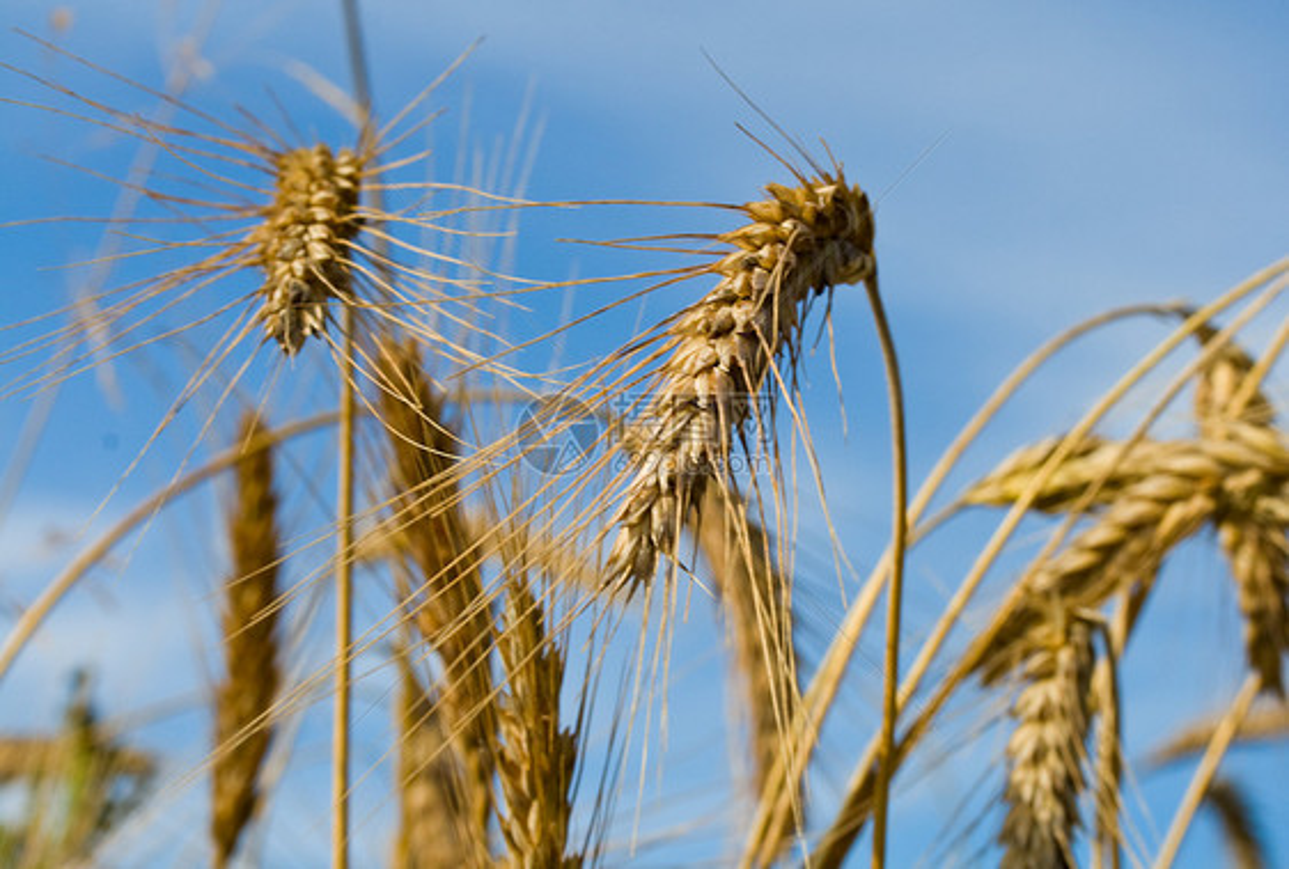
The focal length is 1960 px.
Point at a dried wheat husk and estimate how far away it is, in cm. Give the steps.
Position in the image: (732, 354)
Edge pixels: (608, 574), (838, 170)
Size in the image = sqrt((838 - 608)**2 + (574 - 170)**2) = 465 px
Real size ~ 7.3 cm
Depth = focal length * real size / size in the image = 1960 * 7.3 / 465 = 30.8 cm
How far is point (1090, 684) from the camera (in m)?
0.449
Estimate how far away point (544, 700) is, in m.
0.345
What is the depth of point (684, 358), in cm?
30.8
